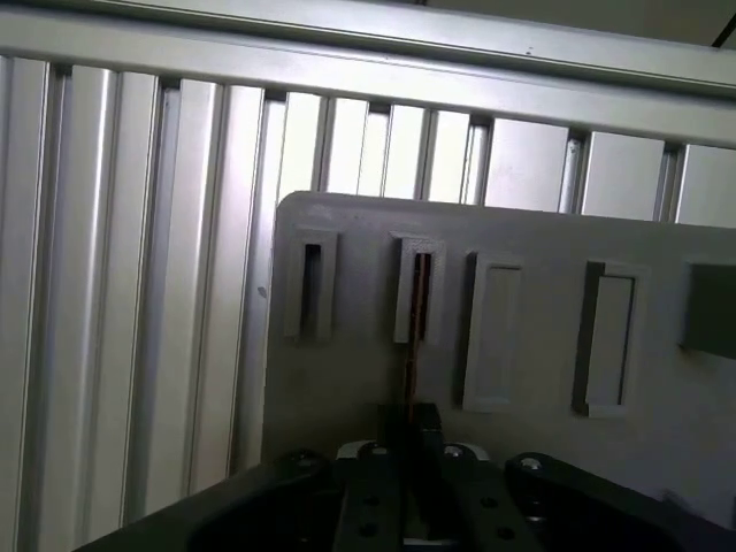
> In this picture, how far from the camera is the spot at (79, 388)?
17.5 centimeters
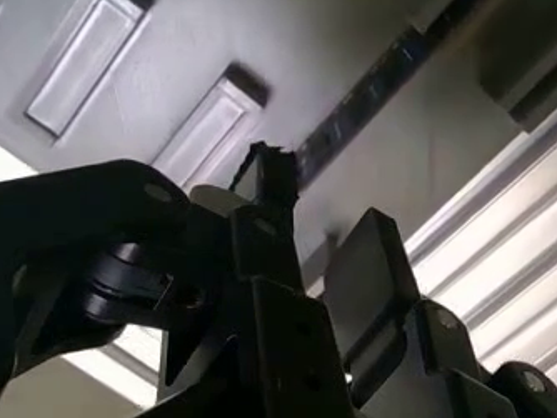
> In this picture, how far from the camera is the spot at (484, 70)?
21.3 centimeters
